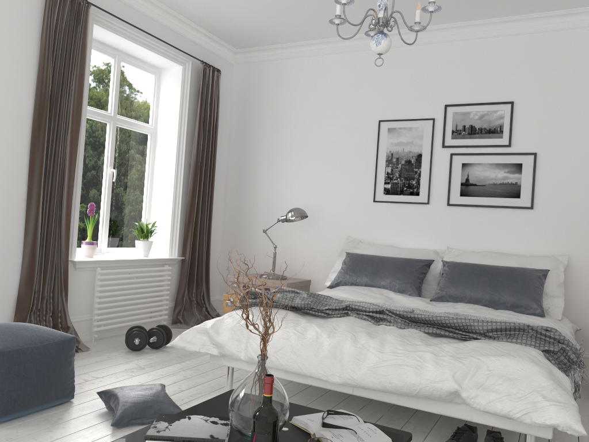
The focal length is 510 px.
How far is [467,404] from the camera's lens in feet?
7.58

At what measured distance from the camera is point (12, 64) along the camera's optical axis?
356cm

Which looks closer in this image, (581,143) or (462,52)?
(581,143)

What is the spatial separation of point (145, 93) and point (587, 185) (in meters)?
4.17

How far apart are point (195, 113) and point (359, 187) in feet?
6.17

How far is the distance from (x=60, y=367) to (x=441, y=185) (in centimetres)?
349

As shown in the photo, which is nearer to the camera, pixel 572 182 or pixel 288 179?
pixel 572 182

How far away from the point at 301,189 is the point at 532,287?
97.6 inches

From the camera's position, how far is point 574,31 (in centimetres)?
429

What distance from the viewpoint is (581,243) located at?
4199mm

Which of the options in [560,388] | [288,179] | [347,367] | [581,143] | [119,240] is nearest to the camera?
[560,388]

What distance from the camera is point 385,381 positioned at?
2.48 metres

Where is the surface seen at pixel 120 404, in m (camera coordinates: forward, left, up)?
(2.57, 0.88, -0.93)

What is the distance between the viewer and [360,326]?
289 centimetres

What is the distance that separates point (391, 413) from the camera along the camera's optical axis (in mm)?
3017

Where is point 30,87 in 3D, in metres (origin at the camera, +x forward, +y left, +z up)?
(3.69, 1.91, 0.96)

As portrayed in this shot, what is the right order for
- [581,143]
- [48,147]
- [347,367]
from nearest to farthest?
[347,367], [48,147], [581,143]

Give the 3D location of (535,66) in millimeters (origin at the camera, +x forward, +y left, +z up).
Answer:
(4417, -2089, 1337)

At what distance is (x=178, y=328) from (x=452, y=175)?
9.79 feet

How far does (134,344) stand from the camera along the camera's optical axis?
3996 millimetres

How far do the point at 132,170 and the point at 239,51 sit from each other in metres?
1.86

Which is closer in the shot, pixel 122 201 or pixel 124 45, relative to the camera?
pixel 124 45

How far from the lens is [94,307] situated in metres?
4.19
